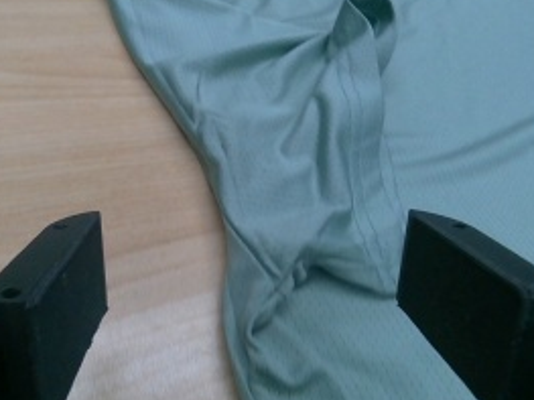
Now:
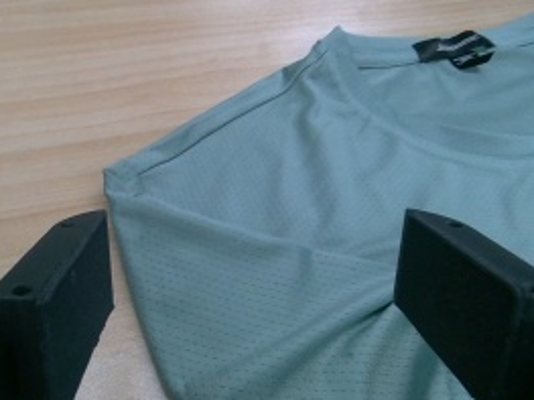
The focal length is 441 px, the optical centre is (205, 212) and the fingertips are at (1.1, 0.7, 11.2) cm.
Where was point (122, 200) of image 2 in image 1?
out of view
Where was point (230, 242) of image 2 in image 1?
[193, 3]
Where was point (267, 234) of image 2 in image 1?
[220, 3]
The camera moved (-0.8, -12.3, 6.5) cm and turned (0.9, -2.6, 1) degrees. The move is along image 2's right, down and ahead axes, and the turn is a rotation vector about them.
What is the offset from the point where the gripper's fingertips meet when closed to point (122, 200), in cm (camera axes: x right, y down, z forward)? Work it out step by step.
In image 1: out of view, so can't triangulate
Depth ≈ 17.5 cm
Right of the camera = (x − centre x) × depth ÷ focal length = (122 − 205) × 17.5 ÷ 441 = -3.3 cm
Down from the camera = (y − centre y) × depth ÷ focal length = (200 − 212) × 17.5 ÷ 441 = -0.5 cm
From the fingertips = (right, down, depth) − fingertips = (-3.3, -0.5, 17.5) − (1.1, 0.7, 11.2) = (-4.4, -1.2, 6.3) cm
Is that point where the fingertips would close? no
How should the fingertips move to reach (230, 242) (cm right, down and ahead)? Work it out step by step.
In image 1: (193, 3)
Lens distortion: small
With the camera's turn undone = (193, 3) rotated by (-0.9, 2.6, -1) degrees = (209, 12)
Parallax in y = 12 − 242 = -230 px
Pixels from centre = 12 − 212 = -200 px
Depth = (focal length × move down − pixels from centre × move ahead) ÷ parallax = (441 × (-12.3) − (-200) × 6.5) ÷ (-230) = (-5424.3 − (-1300)) ÷ (-230) = -4124.3 ÷ (-230) = 17.9 cm
Right of the camera = (x − centre x) × depth ÷ focal length = (230 − 205) × 17.9 ÷ 441 = 1.0 cm
Down from the camera = (y − centre y) × depth ÷ focal length = (242 − 212) × 17.9 ÷ 441 = 1.2 cm
From the fingertips = (right, down, depth) − fingertips = (1.0, 1.2, 17.9) − (1.1, 0.7, 11.2) = (-0.1, 0.5, 6.7) cm
Is that point where the fingertips would close? no
